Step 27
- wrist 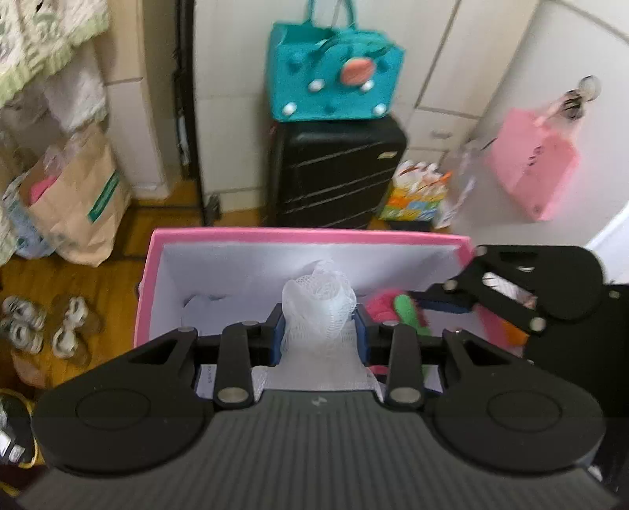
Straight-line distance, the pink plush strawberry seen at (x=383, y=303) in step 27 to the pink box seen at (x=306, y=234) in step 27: 6.4 cm.
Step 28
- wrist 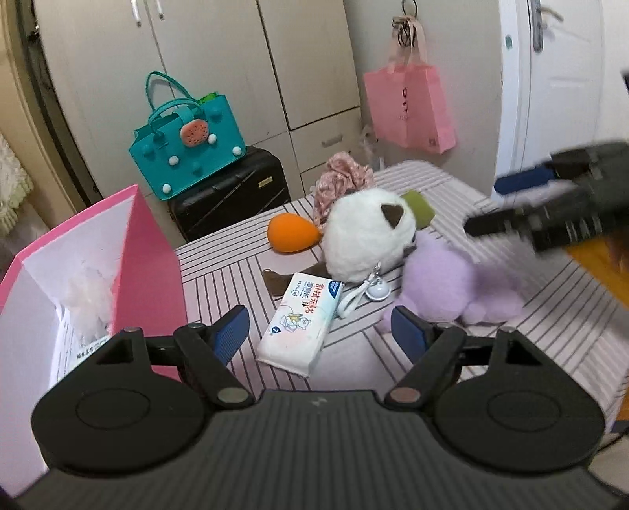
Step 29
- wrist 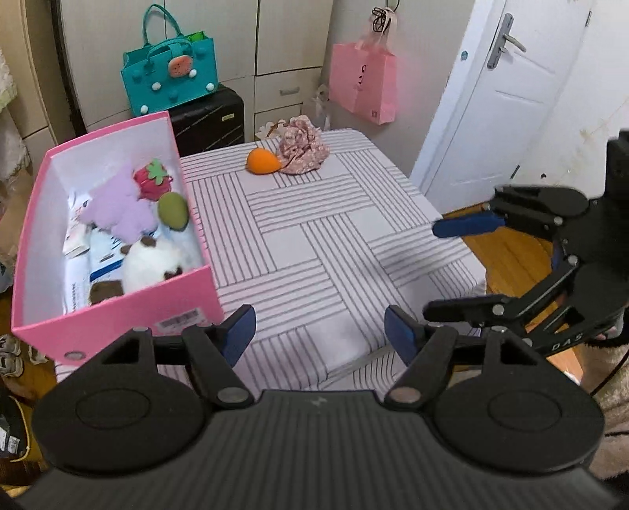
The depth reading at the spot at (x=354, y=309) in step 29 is 32.8 cm.
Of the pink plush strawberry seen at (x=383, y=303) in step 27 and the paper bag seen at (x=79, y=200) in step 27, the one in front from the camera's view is the pink plush strawberry.
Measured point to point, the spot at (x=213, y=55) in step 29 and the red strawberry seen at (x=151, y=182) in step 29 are 62.8 cm apart.
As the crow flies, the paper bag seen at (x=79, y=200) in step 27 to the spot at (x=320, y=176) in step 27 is 65.1 cm.
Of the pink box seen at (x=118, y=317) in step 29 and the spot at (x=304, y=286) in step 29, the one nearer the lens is the pink box seen at (x=118, y=317) in step 29.
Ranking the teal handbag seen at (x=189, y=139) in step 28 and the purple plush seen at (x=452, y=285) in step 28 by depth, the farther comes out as the teal handbag.
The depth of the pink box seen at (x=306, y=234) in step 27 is 16.5 cm.
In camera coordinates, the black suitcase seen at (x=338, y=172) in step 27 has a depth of 73.5 cm.
